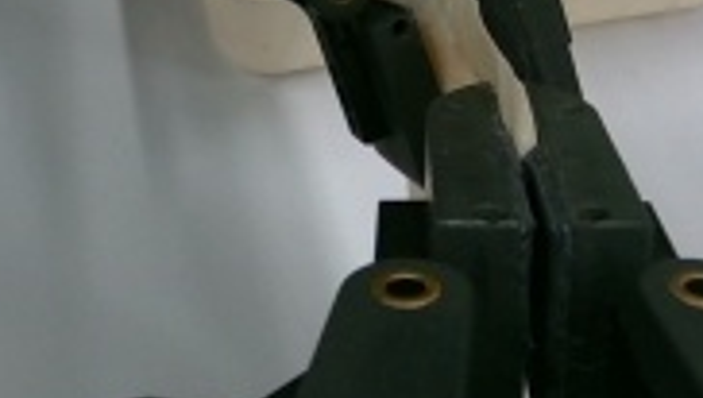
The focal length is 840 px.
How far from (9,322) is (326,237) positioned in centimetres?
9.3

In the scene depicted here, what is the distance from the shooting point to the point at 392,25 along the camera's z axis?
136mm

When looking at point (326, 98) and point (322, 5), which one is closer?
point (322, 5)

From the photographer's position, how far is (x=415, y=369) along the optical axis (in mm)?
64

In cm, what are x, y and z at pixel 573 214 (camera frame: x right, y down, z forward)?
(2.1, 0.1, 7.7)

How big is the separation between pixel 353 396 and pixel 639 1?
29.5cm

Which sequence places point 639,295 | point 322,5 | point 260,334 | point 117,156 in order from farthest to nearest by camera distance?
1. point 117,156
2. point 260,334
3. point 322,5
4. point 639,295

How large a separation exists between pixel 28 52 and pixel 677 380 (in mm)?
289

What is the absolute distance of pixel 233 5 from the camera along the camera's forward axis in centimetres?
27.3

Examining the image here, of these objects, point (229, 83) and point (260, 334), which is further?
point (229, 83)

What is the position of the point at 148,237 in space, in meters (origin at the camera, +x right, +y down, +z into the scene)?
(-0.062, 0.011, 0.269)

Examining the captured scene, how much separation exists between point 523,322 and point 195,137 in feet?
0.74

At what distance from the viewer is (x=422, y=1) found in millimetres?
144

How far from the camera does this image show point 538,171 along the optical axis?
0.09 m

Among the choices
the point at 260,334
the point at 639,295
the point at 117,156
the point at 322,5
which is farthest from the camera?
the point at 117,156

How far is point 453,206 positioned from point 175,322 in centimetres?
18.7

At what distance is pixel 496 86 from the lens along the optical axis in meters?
0.11

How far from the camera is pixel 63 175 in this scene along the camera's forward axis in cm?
28.0

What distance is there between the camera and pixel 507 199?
8.1 centimetres

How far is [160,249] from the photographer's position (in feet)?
0.88

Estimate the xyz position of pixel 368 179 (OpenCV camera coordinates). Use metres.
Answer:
(0.007, -0.007, 0.285)

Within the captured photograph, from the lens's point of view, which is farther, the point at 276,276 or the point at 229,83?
the point at 229,83

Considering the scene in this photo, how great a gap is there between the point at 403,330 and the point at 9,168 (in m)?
0.24
